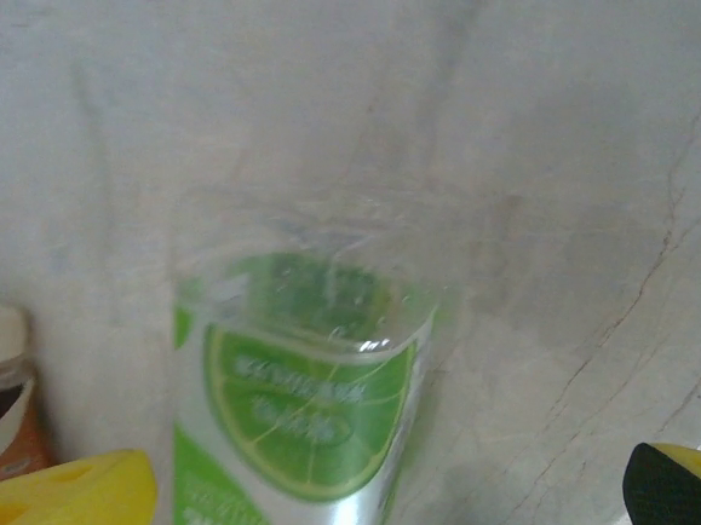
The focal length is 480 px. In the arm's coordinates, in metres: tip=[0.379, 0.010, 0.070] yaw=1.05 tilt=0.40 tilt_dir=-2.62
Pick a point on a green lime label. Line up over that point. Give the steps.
Green lime label: at (310, 422)
Where the gripper would land: (450, 365)
Offset right in the image ≈ -0.016 m
Offset up in the image ≈ 0.008 m (measured in the arm's xy plane; from this camera angle, the point appears below the landing spot)
Image right, in the arm's axes = (cos(yaw), sin(yaw)) = (cos(1.05), sin(1.05)) = (0.498, 0.867)
Image up, in the arm's axes = (-sin(yaw), cos(yaw)) = (-0.867, 0.498)
Move = offset right * image right + offset up * image up = -0.016 * (0.498, 0.867) + 0.008 * (-0.867, 0.498) = (-0.015, -0.010) m
New position = tip + move = (0.379, 0.010) + (-0.015, -0.010) = (0.364, 0.000) m
Length of the move = sqrt((-0.015)^2 + (-0.010)^2) = 0.018 m
Lined up already (within 0.02 m)? 0.018 < 0.02, so yes
